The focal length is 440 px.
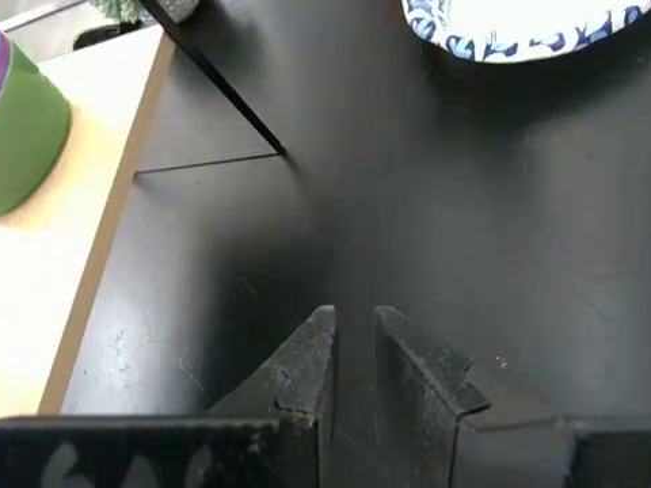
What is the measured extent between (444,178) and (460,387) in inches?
10.90

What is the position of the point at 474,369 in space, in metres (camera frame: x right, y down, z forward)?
(0.025, 0.021, 0.073)

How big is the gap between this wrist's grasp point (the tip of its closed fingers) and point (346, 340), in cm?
20.3

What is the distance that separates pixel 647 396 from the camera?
9.06 inches

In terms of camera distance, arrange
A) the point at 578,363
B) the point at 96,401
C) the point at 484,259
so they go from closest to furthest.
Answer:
the point at 578,363
the point at 484,259
the point at 96,401

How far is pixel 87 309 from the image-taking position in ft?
0.74

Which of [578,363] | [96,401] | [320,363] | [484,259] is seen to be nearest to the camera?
[320,363]

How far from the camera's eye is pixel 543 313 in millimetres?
265

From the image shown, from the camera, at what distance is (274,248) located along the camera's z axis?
363 mm

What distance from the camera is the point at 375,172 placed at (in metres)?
0.35

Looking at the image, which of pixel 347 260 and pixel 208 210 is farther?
pixel 208 210

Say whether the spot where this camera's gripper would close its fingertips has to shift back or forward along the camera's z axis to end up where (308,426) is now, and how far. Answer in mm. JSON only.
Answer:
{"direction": "back", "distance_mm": 55}

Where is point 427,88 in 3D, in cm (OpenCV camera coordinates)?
(8.4, -12.8, 36.4)

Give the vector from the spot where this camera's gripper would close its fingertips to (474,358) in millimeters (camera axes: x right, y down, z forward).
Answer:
(84, 50, 161)

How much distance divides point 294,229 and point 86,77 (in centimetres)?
18.4

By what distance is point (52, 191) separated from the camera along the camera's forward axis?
0.854 ft

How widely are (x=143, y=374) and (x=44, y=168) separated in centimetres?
19.0

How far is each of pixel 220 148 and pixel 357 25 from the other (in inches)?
7.05

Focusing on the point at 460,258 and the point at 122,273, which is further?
the point at 122,273

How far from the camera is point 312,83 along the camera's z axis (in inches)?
16.52

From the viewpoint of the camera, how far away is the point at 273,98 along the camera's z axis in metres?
0.43

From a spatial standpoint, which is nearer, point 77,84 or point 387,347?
point 387,347

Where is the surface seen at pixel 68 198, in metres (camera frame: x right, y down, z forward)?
(-0.150, -0.027, 0.252)

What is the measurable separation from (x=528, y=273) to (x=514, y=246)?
0.066ft

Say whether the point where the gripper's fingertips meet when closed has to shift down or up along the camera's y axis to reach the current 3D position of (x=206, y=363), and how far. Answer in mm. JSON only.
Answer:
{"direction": "down", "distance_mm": 75}

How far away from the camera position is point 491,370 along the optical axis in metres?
0.26

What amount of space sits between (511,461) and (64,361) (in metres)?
0.23
